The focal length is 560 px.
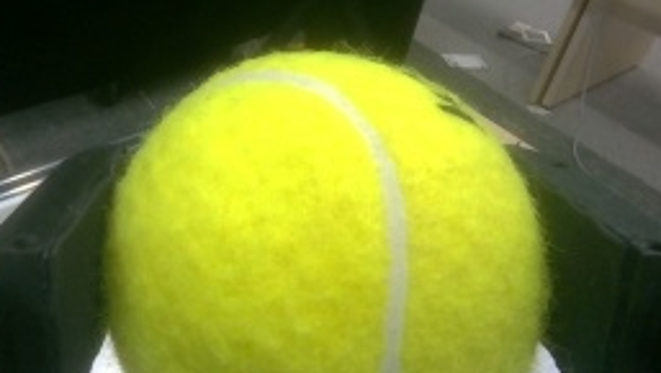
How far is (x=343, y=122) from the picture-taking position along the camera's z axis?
7.4 centimetres

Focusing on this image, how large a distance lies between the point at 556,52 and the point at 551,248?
1723 mm

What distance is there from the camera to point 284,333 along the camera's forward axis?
68mm

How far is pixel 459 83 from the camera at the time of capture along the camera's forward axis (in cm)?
183.0

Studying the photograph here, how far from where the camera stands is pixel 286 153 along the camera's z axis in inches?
2.80

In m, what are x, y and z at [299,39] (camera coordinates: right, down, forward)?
(-0.085, -0.396, 1.486)

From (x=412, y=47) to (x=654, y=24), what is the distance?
28.21 inches

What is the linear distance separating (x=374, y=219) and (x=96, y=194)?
40 millimetres

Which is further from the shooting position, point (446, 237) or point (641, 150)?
point (641, 150)

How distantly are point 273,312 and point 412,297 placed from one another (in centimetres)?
1.7

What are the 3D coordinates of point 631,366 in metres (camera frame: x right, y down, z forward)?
(0.038, 0.023, 0.079)

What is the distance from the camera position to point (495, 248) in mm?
77

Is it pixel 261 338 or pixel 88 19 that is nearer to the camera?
pixel 261 338

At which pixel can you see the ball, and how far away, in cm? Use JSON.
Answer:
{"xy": [322, 258], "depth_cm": 6.9}

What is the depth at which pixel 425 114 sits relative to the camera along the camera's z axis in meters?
0.079

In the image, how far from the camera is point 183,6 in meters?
1.299

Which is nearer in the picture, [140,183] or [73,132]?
[140,183]

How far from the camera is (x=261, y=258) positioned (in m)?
0.068
